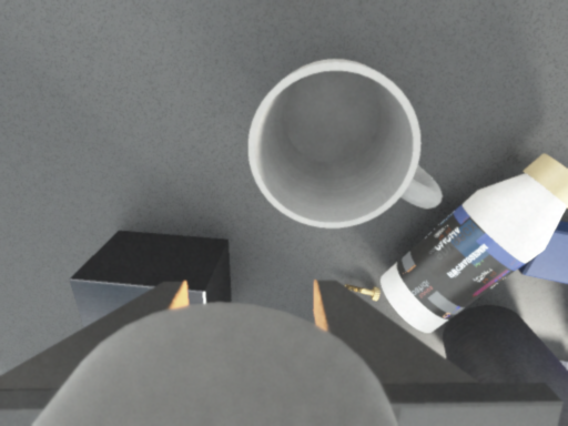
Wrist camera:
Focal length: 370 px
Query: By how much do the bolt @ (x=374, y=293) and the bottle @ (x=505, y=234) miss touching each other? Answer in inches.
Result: 0.5
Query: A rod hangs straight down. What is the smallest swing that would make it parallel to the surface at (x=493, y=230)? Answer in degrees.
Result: 52
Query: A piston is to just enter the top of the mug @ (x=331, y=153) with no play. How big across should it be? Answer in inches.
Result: 2.6
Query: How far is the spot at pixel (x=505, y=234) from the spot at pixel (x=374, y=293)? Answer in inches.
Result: 3.9
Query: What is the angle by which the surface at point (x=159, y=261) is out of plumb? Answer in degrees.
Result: 0
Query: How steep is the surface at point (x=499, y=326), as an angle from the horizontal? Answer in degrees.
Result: 83
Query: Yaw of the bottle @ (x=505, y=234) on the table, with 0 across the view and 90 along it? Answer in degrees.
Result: 54
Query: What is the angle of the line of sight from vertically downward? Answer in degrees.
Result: 28
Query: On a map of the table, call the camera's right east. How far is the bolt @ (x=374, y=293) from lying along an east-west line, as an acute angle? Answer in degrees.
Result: 12
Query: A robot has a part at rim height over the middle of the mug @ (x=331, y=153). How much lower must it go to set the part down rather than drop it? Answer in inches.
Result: 2.6
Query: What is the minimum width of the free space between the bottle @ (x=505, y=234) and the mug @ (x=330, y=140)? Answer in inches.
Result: 1.2
